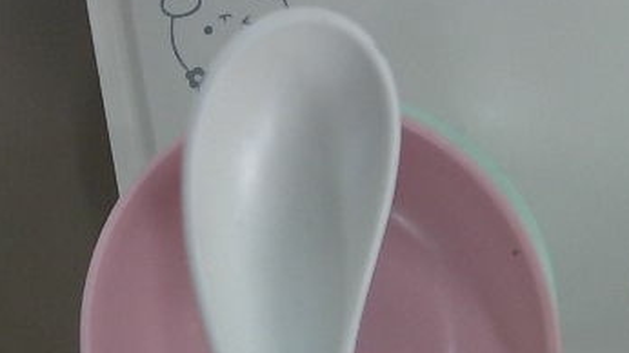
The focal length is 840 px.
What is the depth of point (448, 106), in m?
0.319
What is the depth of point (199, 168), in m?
0.177
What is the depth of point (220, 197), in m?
0.174
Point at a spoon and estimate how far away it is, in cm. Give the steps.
Location: (291, 151)
Edge pixels: (185, 247), (370, 273)
Apparent size = √((370 - 185)² + (273 - 247)²) = 187 px
Actual size ≈ 3.7 cm
Depth = focal length · actual size / apparent size = 840 · 3.7 / 187 = 16.6 cm
